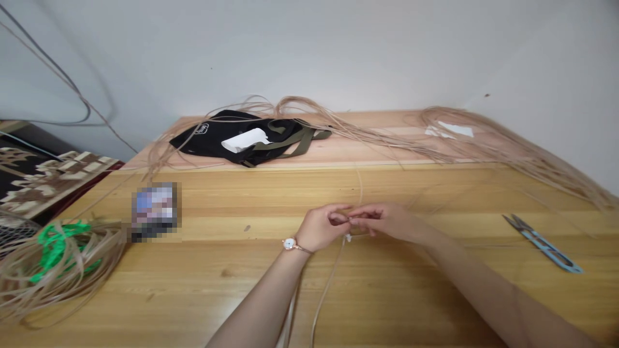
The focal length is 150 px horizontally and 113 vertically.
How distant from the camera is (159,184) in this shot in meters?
0.38

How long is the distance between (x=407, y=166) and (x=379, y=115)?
12.64 inches

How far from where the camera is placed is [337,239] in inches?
10.93

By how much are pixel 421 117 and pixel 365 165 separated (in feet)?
1.27

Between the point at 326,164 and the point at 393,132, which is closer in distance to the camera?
the point at 326,164

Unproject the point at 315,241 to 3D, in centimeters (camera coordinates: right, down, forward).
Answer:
(1.2, 13.2, 22.6)

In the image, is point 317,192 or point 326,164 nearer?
point 317,192

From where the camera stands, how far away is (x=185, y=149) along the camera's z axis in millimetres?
461

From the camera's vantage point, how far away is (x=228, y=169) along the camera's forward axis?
412 millimetres

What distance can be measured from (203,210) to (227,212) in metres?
0.06

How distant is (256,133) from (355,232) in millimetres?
432

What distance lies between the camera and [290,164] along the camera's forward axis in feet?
1.39

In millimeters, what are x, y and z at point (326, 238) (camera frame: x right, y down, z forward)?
(28, 127, 231)

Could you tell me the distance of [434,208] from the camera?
1.033 feet

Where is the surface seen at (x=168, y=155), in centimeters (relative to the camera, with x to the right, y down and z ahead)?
(-41.8, -7.8, 45.9)

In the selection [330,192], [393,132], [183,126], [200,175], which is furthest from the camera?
[183,126]

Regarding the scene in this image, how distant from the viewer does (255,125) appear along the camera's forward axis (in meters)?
0.52

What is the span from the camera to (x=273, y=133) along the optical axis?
1.636ft

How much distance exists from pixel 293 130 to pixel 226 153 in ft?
0.75

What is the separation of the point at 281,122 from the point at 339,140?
8.71 inches

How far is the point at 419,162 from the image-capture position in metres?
0.41

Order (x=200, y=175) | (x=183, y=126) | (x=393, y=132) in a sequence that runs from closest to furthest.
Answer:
1. (x=200, y=175)
2. (x=393, y=132)
3. (x=183, y=126)

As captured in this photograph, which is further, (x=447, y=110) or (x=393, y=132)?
(x=447, y=110)
